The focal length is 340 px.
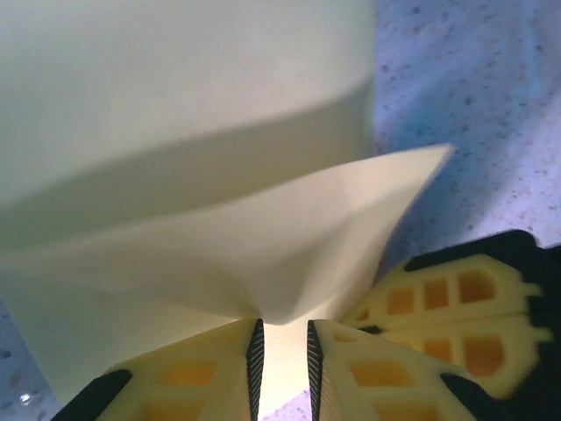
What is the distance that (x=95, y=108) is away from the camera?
2.75 inches

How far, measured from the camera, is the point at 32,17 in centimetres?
6.1

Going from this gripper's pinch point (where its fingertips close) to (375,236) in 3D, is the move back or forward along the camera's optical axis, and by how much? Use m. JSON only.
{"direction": "forward", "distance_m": 0.027}

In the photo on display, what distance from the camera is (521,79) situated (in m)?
0.147

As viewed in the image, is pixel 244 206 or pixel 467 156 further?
pixel 467 156

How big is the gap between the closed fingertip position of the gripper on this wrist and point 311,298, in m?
0.020

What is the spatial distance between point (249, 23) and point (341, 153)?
4.5 cm

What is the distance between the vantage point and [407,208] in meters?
0.127

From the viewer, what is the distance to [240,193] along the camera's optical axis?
91 mm

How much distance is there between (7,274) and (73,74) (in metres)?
0.043

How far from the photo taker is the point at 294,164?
0.098 metres

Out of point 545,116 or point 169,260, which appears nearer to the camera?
point 169,260

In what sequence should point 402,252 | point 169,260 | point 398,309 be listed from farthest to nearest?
1. point 402,252
2. point 398,309
3. point 169,260

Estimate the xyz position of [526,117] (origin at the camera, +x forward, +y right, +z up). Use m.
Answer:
(0.156, 0.114, 0.043)

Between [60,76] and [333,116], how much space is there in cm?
6.8

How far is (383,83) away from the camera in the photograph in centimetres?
10.8

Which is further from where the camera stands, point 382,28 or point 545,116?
point 545,116

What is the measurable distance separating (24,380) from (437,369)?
88 mm

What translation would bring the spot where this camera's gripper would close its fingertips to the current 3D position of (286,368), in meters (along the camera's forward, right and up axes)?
(0.024, 0.001, -0.020)

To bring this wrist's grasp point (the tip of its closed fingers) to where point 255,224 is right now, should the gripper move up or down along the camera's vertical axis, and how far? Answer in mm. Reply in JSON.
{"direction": "up", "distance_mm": 30}

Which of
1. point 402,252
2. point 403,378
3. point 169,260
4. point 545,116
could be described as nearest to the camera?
point 403,378

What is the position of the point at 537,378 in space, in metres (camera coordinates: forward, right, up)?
(0.074, 0.056, -0.037)

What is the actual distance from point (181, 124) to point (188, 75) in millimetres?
11

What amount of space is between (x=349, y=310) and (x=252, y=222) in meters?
0.054

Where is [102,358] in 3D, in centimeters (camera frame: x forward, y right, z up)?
(8.3, -4.4, -3.7)

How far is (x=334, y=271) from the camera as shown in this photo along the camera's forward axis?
0.368 ft

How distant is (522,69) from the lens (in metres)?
0.145
